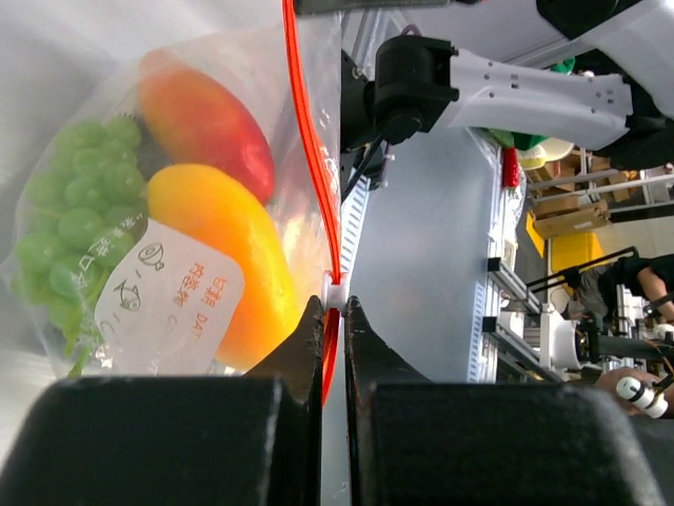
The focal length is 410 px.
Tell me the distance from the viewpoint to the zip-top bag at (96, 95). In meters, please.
0.294 m
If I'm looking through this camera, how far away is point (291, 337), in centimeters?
10.5 cm
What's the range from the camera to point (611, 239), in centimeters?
397.6 cm
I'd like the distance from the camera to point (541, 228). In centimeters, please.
403.3 cm
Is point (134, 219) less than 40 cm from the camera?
yes
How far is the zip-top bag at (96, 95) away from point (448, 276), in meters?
0.543 m
